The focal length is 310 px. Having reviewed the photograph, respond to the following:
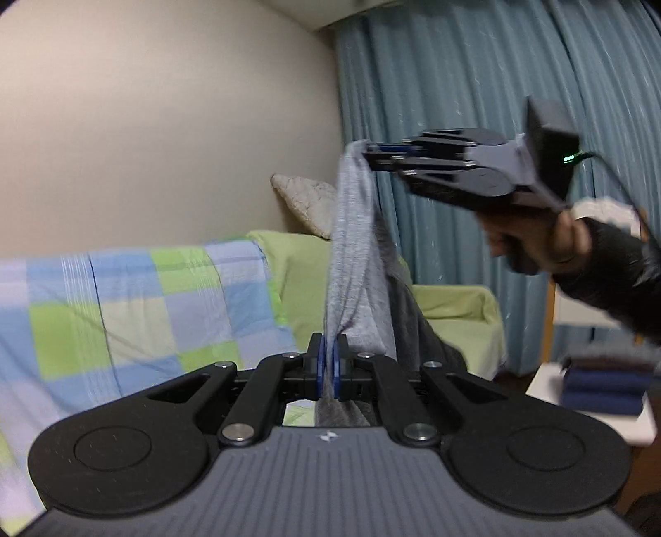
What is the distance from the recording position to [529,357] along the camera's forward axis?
140.6 cm

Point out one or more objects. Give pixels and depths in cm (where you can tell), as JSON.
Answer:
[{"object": "dark sleeve", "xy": [612, 269]}, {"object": "cream cushion", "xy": [308, 203], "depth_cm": 133.9}, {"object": "grey knit garment", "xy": [351, 264]}, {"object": "green-covered sofa", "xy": [450, 314], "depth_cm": 148.5}]

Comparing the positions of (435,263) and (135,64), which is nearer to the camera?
(135,64)

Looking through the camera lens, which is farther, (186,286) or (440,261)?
(440,261)

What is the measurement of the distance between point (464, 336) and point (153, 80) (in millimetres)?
1623

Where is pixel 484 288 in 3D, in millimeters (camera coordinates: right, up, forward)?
(768, -111, 1423)

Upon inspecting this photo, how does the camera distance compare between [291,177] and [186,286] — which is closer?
[186,286]

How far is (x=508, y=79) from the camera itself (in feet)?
4.242

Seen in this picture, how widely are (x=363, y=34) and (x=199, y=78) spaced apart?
1290 mm

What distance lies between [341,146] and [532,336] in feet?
5.232

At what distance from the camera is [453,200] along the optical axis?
8.86 inches

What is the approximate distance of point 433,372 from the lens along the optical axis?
3.38 inches

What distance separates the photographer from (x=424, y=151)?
9.59 inches

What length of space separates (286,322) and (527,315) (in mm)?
1283

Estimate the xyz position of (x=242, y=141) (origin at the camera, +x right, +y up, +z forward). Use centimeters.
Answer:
(-39.1, 54.8, 123.9)

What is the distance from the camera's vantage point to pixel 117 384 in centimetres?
49.7

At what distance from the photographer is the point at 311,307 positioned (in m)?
1.062

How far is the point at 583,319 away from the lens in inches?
28.94
